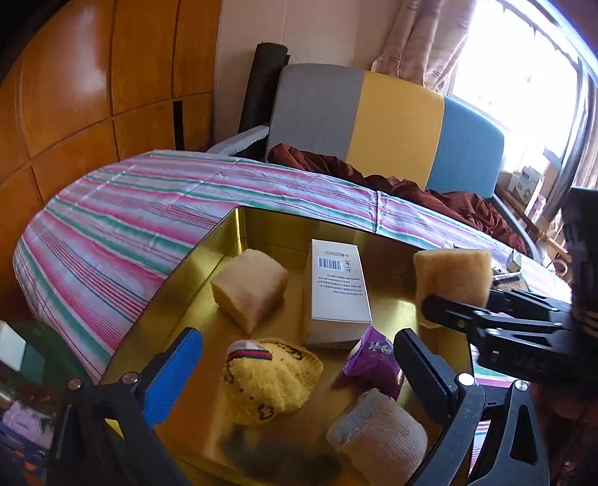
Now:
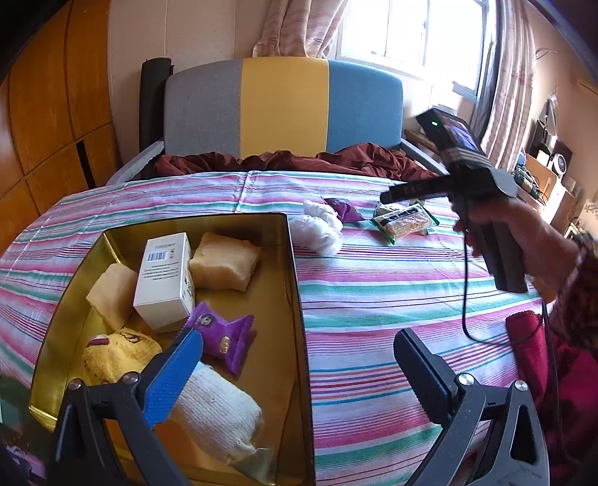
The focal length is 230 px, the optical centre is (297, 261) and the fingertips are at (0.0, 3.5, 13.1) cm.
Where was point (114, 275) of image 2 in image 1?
[257, 265]
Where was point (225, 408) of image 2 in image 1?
[416, 440]
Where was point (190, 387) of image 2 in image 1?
[386, 420]
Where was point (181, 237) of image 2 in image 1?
[354, 250]
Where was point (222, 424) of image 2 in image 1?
[414, 456]
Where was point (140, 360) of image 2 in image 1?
[303, 381]
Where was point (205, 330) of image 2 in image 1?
[386, 359]
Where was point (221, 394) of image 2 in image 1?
[413, 427]
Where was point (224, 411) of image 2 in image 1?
[415, 444]
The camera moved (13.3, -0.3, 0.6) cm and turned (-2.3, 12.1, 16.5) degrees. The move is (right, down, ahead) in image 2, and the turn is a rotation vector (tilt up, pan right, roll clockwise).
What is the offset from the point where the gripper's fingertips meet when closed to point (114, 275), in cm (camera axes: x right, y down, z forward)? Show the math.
Match in image 1: (257, 265)
Lens distortion: too large to triangulate
Depth ≈ 21.1 cm
Right of the camera ≈ -21.9 cm
Down from the camera ≈ 1.7 cm
From the fingertips = (right, down, depth) - fingertips = (-21.9, 1.7, 21.1) - (0.0, 3.5, 13.1) = (-21.9, -1.8, 8.0) cm
Is that point where the fingertips would close? no
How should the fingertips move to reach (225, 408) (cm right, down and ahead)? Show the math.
Match in image 1: (416, 440)
Lens distortion: too large to triangulate
Depth ≈ 12.0 cm
Right of the camera ≈ -4.6 cm
Down from the camera ≈ 9.4 cm
From the fingertips = (right, down, depth) - fingertips = (-4.6, 9.4, 12.0) - (0.0, 3.5, 13.1) = (-4.6, 5.9, -1.1) cm
Is that point where the fingertips would close? no
